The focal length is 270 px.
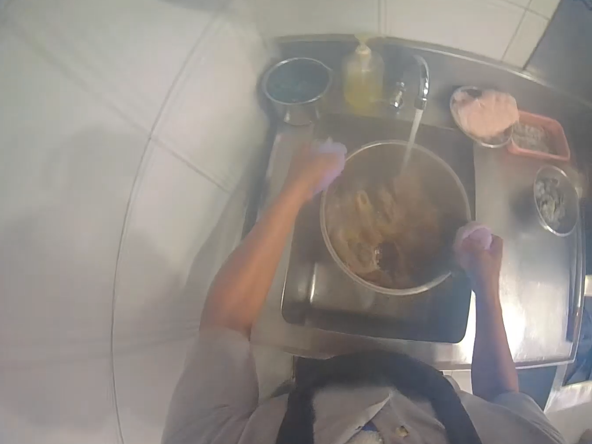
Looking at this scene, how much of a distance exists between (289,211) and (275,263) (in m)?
0.084

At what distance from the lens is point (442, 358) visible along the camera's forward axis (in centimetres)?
46.7

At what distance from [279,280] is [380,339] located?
0.252 m

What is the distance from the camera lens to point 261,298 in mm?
386

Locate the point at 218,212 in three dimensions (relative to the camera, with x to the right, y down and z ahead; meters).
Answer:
(-0.160, -0.019, 0.540)

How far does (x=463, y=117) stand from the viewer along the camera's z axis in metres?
0.489

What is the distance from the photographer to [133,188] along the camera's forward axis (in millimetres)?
312

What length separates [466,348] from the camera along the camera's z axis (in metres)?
0.445

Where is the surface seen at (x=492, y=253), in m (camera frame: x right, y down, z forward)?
(0.348, 0.054, 0.384)

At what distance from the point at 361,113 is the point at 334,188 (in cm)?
20.2

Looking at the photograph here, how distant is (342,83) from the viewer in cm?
57.0

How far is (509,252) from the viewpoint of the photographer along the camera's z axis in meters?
0.491

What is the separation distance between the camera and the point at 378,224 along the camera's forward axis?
0.628 meters

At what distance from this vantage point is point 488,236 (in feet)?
1.346

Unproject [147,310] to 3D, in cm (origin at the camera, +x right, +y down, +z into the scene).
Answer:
(-23.5, 13.2, 35.7)

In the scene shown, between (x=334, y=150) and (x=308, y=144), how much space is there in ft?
0.171
